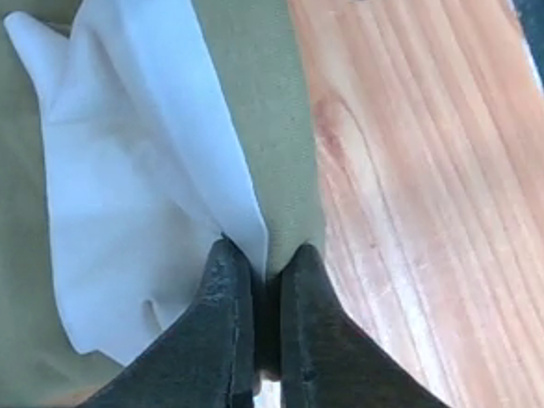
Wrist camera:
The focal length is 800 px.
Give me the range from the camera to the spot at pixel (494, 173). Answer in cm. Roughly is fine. Measured from the camera, the spot at pixel (494, 173) is 20 cm away.
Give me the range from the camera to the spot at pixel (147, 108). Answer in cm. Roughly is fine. Measured from the camera, the spot at pixel (147, 108) is 13 cm away.
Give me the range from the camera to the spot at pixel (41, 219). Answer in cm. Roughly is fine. Measured from the camera, the spot at pixel (41, 219) is 17 cm away.
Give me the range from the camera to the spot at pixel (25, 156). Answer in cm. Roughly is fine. Measured from the camera, the spot at pixel (25, 156) is 17 cm away.
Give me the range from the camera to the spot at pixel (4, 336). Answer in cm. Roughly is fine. Measured from the camera, the spot at pixel (4, 336) is 17 cm away.
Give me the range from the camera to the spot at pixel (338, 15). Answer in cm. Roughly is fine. Measured from the camera, the spot at pixel (338, 15) is 19 cm away.
